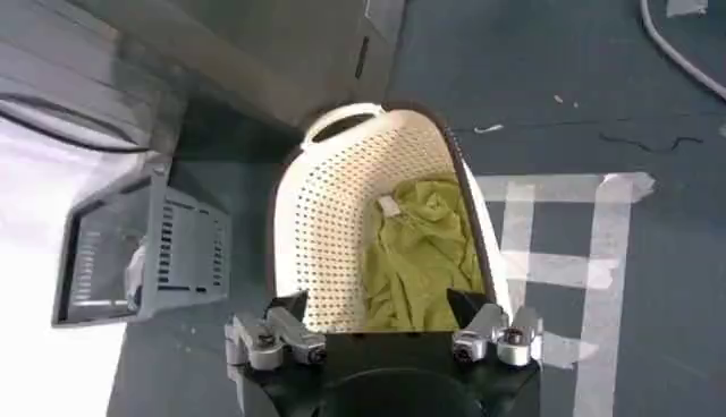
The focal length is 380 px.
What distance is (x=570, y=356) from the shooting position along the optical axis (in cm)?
46.7

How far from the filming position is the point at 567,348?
470 mm

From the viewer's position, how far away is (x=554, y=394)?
468 mm
